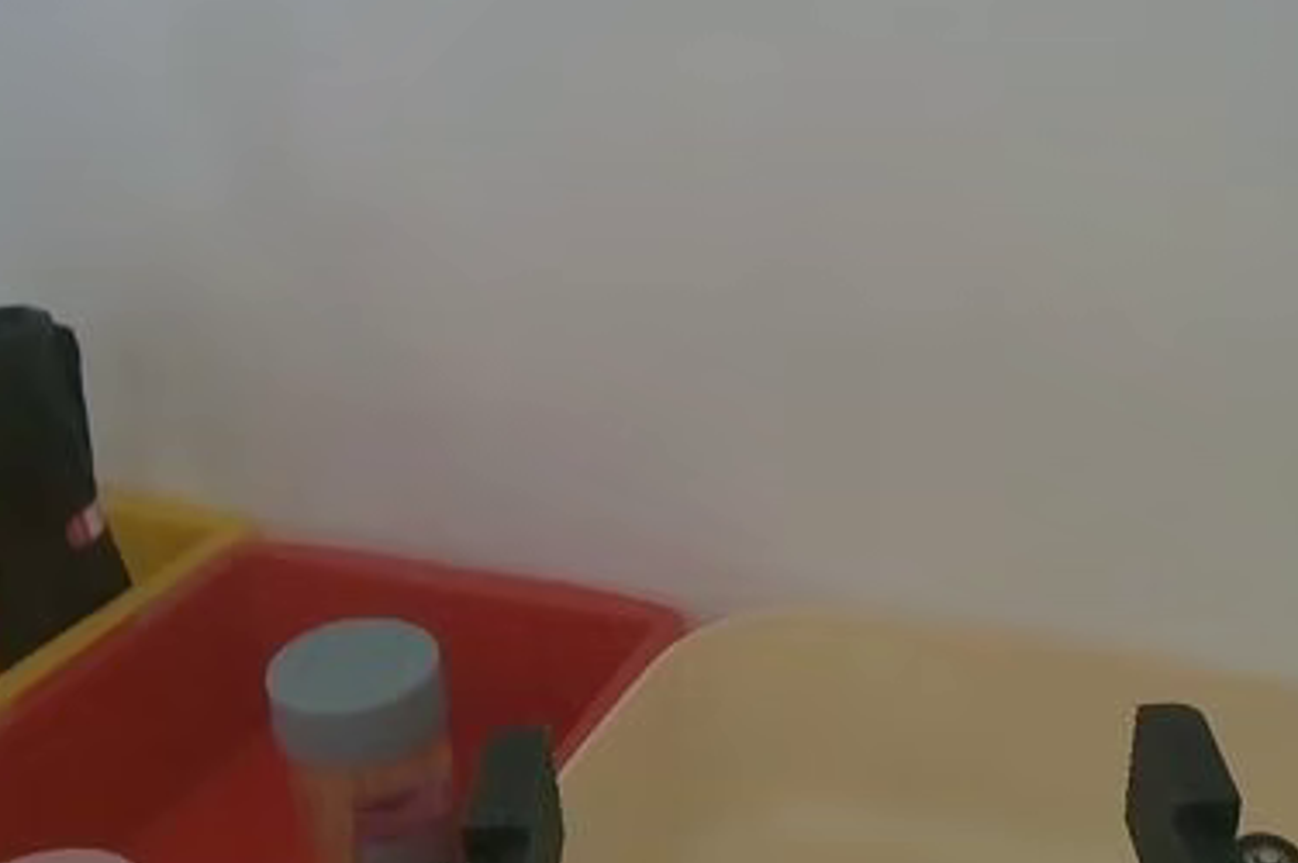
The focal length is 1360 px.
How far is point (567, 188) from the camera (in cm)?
42.2
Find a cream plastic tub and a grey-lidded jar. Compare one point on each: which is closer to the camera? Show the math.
Cream plastic tub: pixel (847, 823), depth ≈ 44.6 cm
Grey-lidded jar: pixel (357, 685), depth ≈ 38.6 cm
Comparison: 38.6 < 44.6
Closer: grey-lidded jar
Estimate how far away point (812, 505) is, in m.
0.44
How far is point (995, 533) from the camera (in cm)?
42.2
